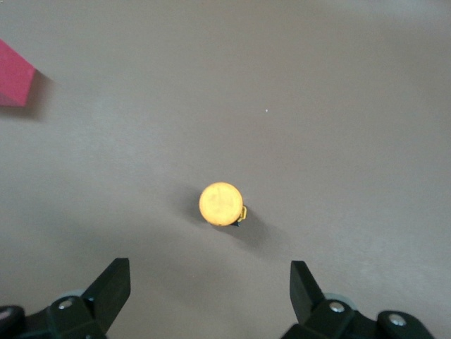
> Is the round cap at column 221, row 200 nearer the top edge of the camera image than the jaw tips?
Yes.
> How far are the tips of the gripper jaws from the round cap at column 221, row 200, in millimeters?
~67 millimeters.
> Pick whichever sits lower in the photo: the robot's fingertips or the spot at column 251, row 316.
The spot at column 251, row 316.
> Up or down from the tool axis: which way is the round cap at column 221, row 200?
Up.
